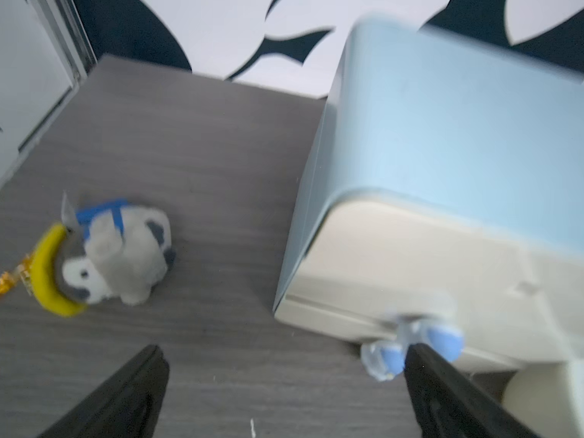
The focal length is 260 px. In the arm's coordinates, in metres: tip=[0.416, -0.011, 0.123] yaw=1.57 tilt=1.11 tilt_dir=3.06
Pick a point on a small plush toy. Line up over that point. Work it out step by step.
Small plush toy: at (118, 260)
Spot straight below the gripper: (254, 387)
Offset right in the image ≈ -0.094 m
Offset up in the image ≈ 0.059 m
Image right, in the arm's axes = (cos(yaw), sin(yaw)) = (cos(1.57), sin(1.57)) = (0.001, 1.000)
Image up, in the arm's axes = (-sin(yaw), cos(yaw)) = (-1.000, 0.001)
Move = offset right × image right + offset up × image up = -0.094 × (0.001, 1.000) + 0.059 × (-1.000, 0.001) = (-0.059, -0.094) m
New position = tip + move = (0.416, -0.011) + (-0.059, -0.094) = (0.357, -0.105) m
Distance to move = √((-0.059)² + (-0.094)²) = 0.111 m
Lined up before moving (within 0.02 m)? 0.111 ≥ 0.02, so no
